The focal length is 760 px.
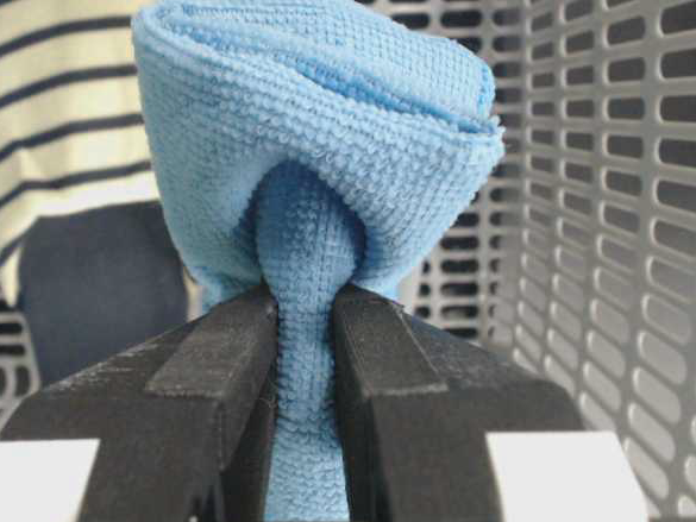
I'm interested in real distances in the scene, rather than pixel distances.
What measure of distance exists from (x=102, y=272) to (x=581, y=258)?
0.702 ft

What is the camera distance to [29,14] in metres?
0.28

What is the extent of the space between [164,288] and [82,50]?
0.10 m

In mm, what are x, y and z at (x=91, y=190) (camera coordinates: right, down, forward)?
(-102, -28, 298)

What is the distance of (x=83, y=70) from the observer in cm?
28.6

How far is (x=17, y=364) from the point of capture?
1.451ft

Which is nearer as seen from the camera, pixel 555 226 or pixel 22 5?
pixel 22 5

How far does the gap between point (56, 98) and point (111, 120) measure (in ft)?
0.07

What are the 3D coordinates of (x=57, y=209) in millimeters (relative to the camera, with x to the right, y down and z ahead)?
(-118, -21, 303)

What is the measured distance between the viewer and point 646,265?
0.28 meters

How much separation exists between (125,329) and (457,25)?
0.24 meters

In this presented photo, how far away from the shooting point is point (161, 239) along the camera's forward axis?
1.045ft

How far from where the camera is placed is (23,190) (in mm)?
295

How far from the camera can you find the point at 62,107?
285 mm

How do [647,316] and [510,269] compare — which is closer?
[647,316]

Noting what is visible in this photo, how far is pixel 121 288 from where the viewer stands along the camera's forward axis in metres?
0.32

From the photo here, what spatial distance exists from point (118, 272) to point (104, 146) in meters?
0.06

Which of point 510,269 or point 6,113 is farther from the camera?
point 510,269

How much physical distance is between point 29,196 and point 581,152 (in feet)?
0.77

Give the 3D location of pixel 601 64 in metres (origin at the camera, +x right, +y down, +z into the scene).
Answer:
(0.102, -0.079, 0.307)

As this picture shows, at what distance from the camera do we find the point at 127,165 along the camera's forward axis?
0.30 m
